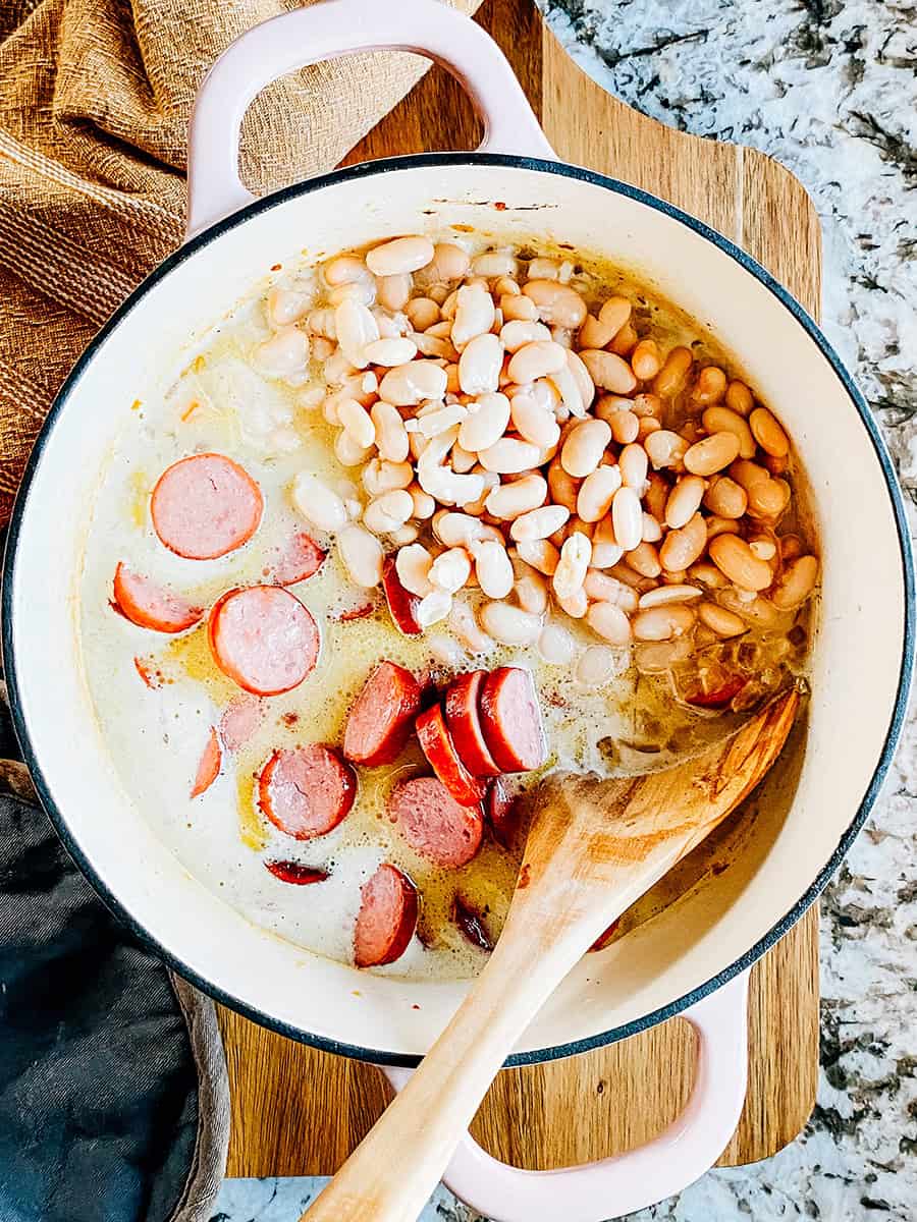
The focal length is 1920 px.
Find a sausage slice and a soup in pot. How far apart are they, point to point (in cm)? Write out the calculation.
Sausage slice: pixel (206, 506), depth: about 58.6 cm
Soup in pot: pixel (429, 578), depth: about 57.8 cm
Difference across the image: about 7.2 cm
Depth difference = 58.6 - 57.8 = 0.8 cm
Distance = sqrt(difference across the image^2 + depth difference^2) = sqrt(7.2^2 + 0.8^2) = 7.2 cm
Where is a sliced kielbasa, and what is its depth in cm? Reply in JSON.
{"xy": [263, 640], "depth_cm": 58.6}
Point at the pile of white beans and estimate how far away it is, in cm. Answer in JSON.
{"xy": [536, 452], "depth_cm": 57.1}
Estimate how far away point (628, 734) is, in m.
0.596
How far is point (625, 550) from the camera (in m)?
0.574
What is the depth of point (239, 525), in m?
0.587
